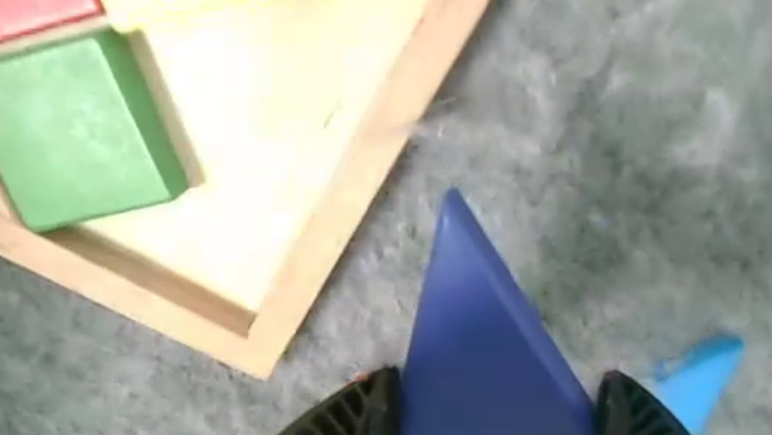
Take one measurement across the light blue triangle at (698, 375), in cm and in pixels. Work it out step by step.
Actual size ~ 1.4 cm
Edges: (671, 360), (723, 389)
Size in pixels = sqrt((723 - 671)**2 + (389 - 360)**2) = 60 px
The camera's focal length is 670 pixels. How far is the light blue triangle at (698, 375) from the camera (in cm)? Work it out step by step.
Depth = focal length * actual size / size in pixels = 670 * 1.4 / 60 = 15.6 cm
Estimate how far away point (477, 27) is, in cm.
14.0
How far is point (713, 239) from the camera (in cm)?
15.8
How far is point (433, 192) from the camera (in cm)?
15.6
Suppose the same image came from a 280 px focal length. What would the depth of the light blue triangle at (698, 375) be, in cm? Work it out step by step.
Depth = focal length * actual size / size in pixels = 280 * 1.4 / 60 = 6.5 cm
